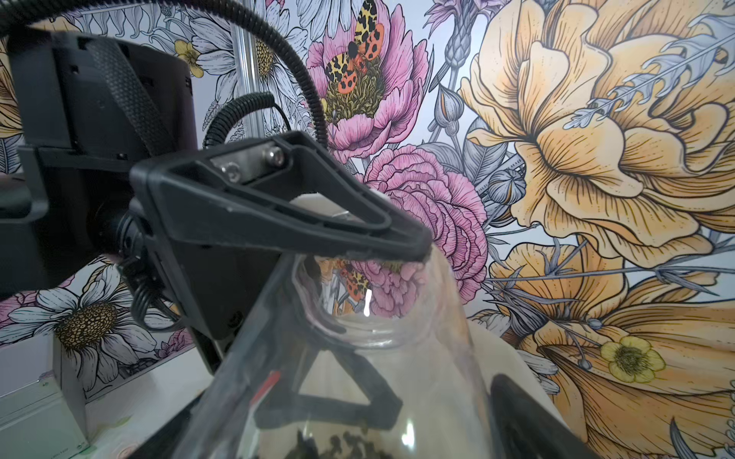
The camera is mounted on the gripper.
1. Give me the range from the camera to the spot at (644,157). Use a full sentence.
The spot at (644,157) has a depth from the camera of 0.297 m.
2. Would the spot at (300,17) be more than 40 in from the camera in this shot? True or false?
False
